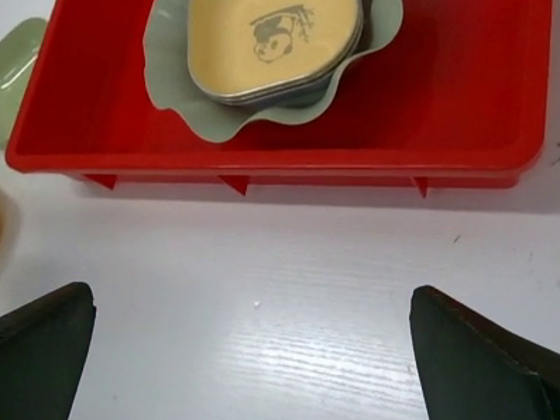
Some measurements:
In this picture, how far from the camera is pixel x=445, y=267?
Close to 14.5 in.
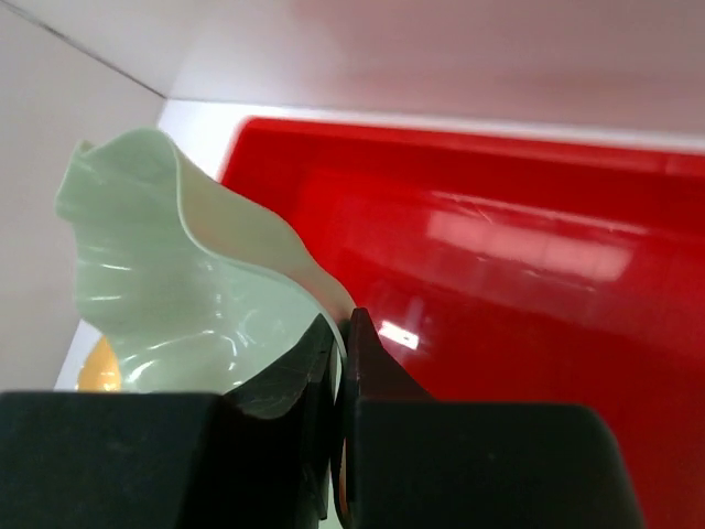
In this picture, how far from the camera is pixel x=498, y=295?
Close to 12.5 in.
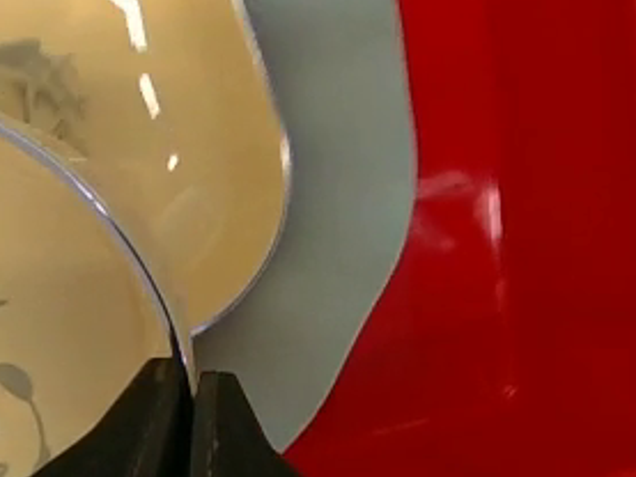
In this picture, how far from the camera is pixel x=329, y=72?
Close to 10.6 in.
